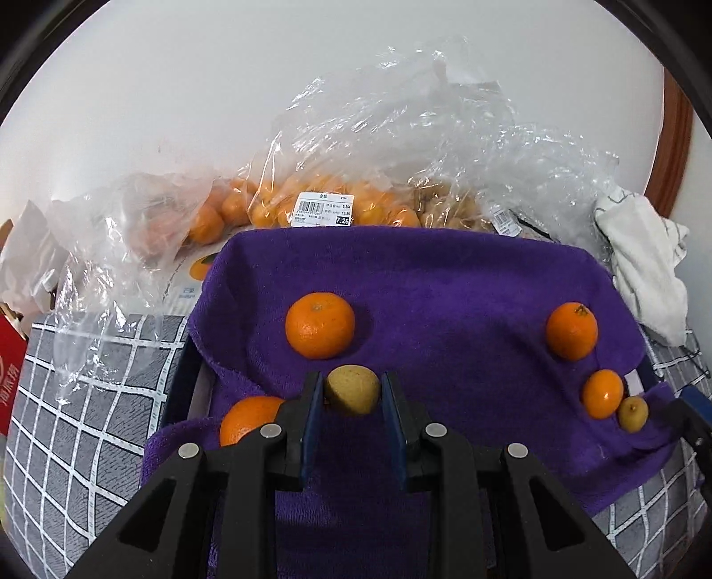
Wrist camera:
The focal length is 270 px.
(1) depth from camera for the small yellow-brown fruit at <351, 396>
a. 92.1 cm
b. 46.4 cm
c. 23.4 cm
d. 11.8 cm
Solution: d. 11.8 cm
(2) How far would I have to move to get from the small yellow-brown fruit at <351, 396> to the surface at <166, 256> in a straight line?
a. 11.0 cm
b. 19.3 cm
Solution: b. 19.3 cm
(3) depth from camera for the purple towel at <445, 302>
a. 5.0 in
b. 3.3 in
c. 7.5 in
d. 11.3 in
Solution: c. 7.5 in
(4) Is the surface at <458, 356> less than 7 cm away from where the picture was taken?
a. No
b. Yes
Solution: a. No
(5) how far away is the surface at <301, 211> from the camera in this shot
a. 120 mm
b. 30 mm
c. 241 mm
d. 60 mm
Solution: c. 241 mm
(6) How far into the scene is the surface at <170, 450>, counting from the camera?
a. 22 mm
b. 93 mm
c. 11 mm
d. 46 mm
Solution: b. 93 mm
